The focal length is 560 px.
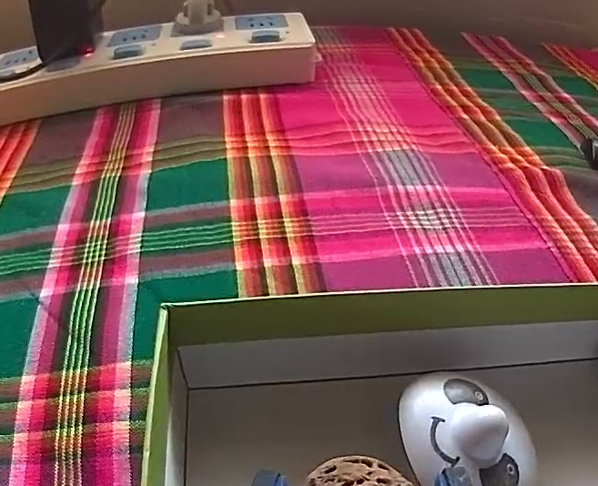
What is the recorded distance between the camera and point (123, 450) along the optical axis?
0.14 meters

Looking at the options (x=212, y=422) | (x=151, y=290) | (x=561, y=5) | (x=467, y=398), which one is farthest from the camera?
(x=561, y=5)

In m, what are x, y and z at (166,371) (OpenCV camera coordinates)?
(-0.033, 0.030, 0.132)

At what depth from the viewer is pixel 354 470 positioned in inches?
4.43

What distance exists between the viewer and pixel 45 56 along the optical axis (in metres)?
0.31

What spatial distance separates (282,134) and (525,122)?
0.14 m

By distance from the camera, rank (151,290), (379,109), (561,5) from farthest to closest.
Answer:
(561,5)
(379,109)
(151,290)

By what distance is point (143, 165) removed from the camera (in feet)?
0.86

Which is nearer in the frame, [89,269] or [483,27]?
[89,269]

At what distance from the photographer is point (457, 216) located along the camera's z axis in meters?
0.23

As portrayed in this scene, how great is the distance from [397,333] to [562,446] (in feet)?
0.20

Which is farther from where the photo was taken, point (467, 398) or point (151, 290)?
point (151, 290)

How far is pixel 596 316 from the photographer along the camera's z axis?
0.15m

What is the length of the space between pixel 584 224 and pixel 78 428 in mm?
219

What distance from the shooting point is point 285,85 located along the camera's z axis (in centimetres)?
33.3

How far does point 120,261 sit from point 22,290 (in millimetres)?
41

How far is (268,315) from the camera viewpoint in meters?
0.15

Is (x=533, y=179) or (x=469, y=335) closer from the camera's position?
(x=469, y=335)

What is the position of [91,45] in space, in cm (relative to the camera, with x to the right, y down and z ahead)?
(-13.0, -12.7, 32.1)

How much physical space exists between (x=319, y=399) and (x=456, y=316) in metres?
0.05

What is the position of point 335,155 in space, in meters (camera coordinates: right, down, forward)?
(0.017, -0.042, 0.267)

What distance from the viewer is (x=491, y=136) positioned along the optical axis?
29.3 centimetres

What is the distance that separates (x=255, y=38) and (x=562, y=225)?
203 millimetres
